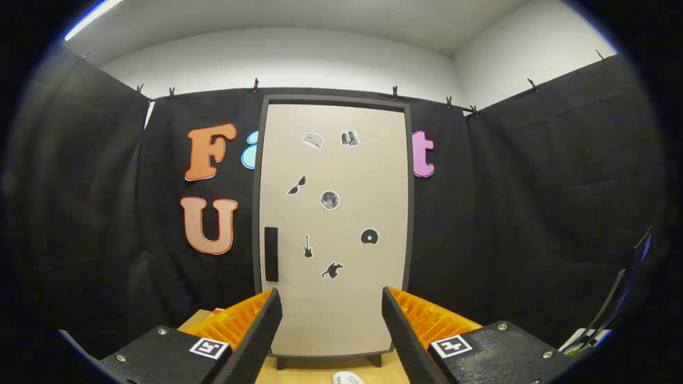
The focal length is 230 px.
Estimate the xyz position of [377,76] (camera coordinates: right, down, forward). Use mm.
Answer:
(307, -1100, 1657)

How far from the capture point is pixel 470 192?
45.97 inches

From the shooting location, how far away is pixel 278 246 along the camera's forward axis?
490 mm

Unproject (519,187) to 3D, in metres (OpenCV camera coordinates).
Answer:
(0.936, -0.031, 0.932)

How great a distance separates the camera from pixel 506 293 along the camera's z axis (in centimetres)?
86.0

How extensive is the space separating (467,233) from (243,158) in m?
1.261

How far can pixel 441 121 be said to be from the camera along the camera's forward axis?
1214 millimetres

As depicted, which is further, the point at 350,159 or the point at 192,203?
the point at 192,203

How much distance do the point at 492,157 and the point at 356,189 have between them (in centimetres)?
104.8

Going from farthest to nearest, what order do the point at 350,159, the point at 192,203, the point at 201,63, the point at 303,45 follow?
the point at 303,45 → the point at 201,63 → the point at 192,203 → the point at 350,159

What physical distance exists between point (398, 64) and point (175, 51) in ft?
6.962

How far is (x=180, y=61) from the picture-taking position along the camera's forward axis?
1.290 meters

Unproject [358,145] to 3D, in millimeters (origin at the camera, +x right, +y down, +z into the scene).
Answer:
(41, -129, 537)

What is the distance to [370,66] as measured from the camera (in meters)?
1.659

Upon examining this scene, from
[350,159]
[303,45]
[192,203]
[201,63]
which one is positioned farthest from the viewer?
[303,45]

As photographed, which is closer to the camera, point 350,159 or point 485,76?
point 350,159

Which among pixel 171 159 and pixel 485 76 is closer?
pixel 171 159

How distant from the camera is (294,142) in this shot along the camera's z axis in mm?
519

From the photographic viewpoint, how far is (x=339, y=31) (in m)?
1.669

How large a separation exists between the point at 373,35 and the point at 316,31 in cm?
56.9

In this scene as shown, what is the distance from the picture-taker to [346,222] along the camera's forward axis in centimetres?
51.5

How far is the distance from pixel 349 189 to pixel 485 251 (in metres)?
1.034

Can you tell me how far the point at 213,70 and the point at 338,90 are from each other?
113.2 centimetres
